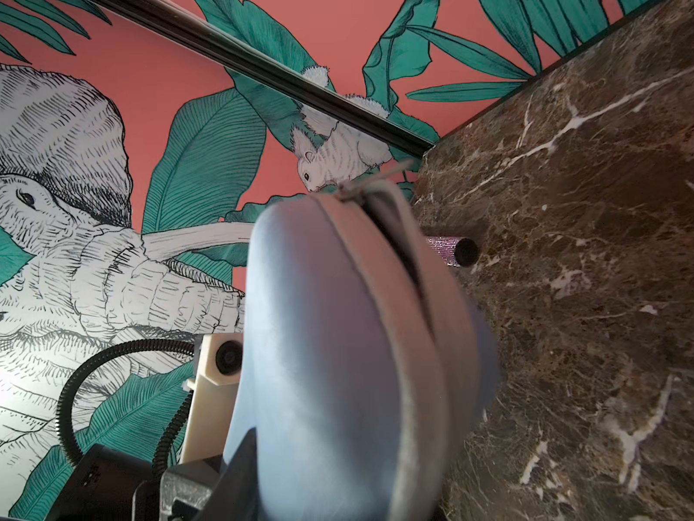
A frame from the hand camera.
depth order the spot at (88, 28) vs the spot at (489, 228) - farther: the spot at (88, 28)
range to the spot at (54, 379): 20.6 inches
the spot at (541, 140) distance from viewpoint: 14.3 inches
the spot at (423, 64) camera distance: 19.4 inches
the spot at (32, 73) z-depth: 19.1 inches
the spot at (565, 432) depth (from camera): 9.3 inches
